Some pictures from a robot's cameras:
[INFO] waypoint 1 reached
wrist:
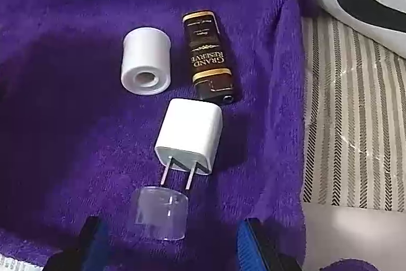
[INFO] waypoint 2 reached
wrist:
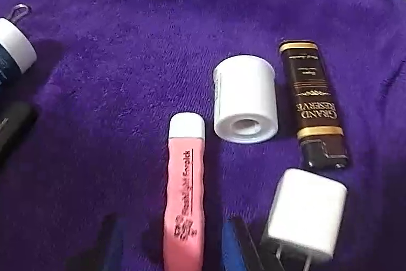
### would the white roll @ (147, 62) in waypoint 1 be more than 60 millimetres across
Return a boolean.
False

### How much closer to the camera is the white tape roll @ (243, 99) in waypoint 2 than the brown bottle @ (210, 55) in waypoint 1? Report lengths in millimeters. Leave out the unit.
61

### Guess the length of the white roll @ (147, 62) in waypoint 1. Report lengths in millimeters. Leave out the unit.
42

